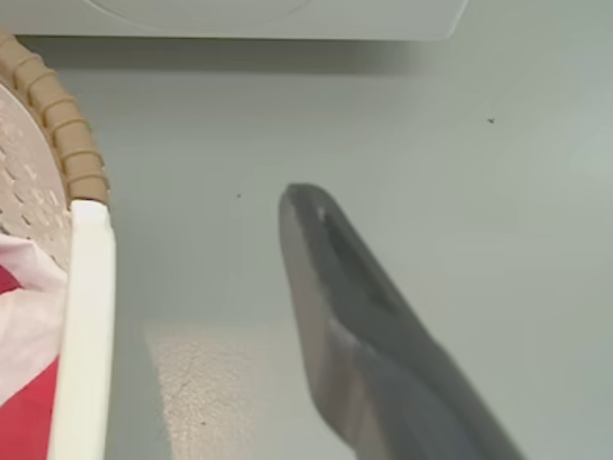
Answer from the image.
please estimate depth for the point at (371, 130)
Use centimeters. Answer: 34.8
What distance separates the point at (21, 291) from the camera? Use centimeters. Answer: 23.5
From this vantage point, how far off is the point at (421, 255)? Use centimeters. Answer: 32.4
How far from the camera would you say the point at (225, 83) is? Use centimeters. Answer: 35.2
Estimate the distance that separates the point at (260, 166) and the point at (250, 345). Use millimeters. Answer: 79
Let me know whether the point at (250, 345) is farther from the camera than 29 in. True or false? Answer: False.
